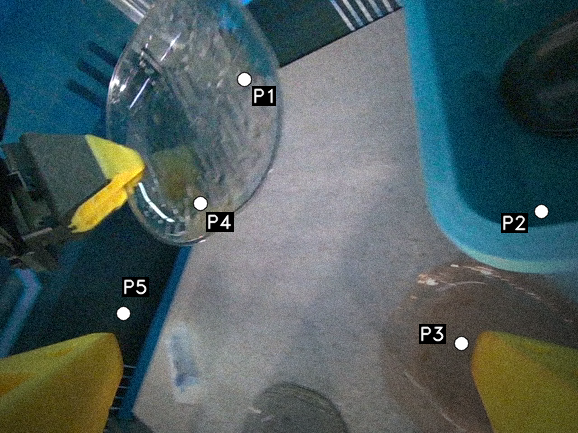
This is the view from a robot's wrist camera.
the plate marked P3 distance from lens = 12 inches
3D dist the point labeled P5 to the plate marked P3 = 23 inches
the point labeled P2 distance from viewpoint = 11 inches
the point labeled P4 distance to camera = 9 inches
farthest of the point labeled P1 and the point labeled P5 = The point labeled P5
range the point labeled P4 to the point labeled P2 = 11 inches
